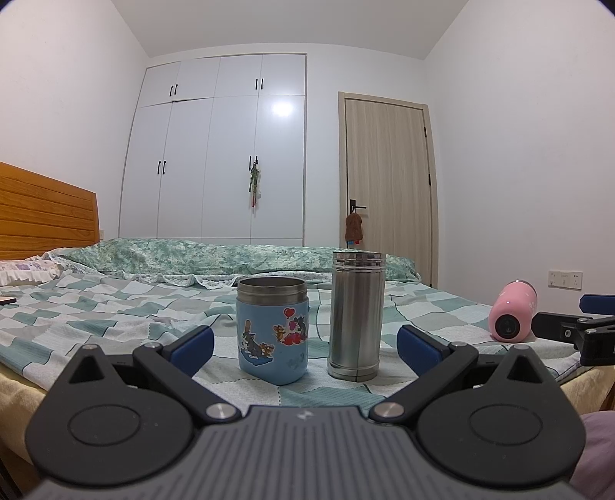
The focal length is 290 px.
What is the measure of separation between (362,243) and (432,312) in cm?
183.6

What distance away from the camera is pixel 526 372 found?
0.069 m

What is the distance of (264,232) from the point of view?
2.356 metres

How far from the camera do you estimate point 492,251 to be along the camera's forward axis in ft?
5.684

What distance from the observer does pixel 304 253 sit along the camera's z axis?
48.10 inches

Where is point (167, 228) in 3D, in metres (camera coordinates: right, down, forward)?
(-1.235, -0.251, 2.307)

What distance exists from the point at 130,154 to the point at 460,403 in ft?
9.904

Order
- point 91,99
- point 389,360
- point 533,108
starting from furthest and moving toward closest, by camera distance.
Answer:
point 91,99
point 533,108
point 389,360

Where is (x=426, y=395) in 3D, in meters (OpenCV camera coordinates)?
(0.032, 0.037, 0.065)

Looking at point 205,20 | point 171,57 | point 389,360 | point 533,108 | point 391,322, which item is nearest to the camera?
point 389,360

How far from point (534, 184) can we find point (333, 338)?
5.600 feet

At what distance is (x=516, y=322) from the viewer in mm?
356

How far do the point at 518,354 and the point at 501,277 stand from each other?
6.535 ft

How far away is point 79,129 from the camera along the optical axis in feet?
4.985

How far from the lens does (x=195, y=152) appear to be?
7.595 ft

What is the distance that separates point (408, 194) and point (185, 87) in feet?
7.828

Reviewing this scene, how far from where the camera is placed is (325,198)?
7.837ft

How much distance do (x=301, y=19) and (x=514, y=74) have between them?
1.929 m

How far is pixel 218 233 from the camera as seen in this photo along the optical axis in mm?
2333

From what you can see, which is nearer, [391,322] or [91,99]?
[391,322]

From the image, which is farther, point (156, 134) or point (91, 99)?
point (156, 134)

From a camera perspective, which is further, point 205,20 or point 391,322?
point 205,20

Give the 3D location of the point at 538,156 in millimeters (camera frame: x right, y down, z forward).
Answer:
(1357, -590, 1198)
